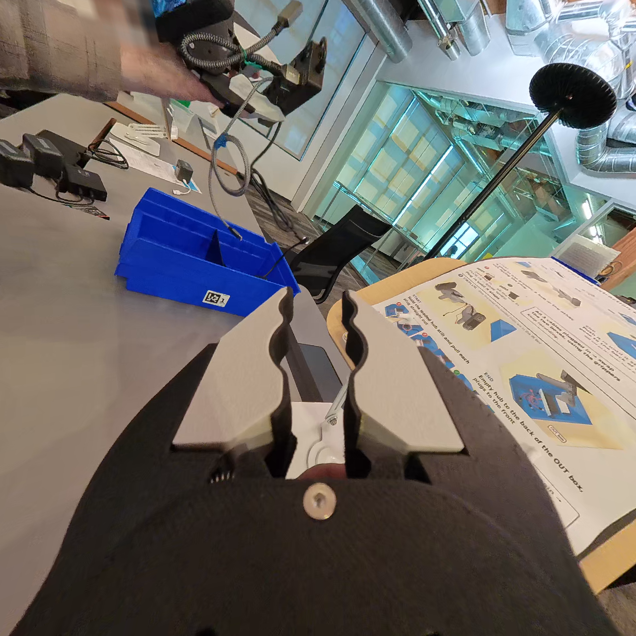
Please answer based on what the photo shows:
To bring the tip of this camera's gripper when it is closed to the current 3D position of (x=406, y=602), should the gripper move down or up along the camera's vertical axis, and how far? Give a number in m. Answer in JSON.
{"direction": "down", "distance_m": 0.056}

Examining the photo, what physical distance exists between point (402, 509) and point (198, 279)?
0.461 m

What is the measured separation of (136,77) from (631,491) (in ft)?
2.170

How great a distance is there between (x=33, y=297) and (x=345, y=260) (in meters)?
1.409

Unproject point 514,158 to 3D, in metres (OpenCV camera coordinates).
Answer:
(1.058, -0.860, 1.438)

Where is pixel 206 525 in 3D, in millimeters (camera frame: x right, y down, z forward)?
(-19, 36, 46)

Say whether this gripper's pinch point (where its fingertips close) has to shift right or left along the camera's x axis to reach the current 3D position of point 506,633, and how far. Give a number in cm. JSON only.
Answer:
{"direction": "right", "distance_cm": 2.5}

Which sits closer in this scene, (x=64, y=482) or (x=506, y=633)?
(x=506, y=633)

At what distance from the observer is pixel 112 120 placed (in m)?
1.162

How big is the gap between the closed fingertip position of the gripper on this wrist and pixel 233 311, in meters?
0.406

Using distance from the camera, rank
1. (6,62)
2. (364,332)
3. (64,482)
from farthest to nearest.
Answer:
1. (6,62)
2. (64,482)
3. (364,332)

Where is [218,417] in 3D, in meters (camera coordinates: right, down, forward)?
(-0.026, 0.026, 0.069)

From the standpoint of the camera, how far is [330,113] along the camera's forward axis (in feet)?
15.052

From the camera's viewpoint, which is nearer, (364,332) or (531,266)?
(364,332)

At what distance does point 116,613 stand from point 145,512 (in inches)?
0.59

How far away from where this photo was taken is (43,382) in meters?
0.273

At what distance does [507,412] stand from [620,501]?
0.092m

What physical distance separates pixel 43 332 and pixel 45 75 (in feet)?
0.934

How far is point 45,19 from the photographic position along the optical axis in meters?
0.270

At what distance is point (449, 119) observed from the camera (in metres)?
4.645

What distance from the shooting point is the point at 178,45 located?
12.00 inches

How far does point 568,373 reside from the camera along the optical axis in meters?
0.280

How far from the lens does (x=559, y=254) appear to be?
1250 millimetres

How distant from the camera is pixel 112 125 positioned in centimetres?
111.4

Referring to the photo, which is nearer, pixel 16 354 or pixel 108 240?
pixel 16 354

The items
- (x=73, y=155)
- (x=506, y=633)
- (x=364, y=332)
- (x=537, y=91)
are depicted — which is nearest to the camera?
(x=506, y=633)

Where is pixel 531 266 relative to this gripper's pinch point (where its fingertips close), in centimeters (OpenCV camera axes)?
(34.2, -6.7, 27.4)
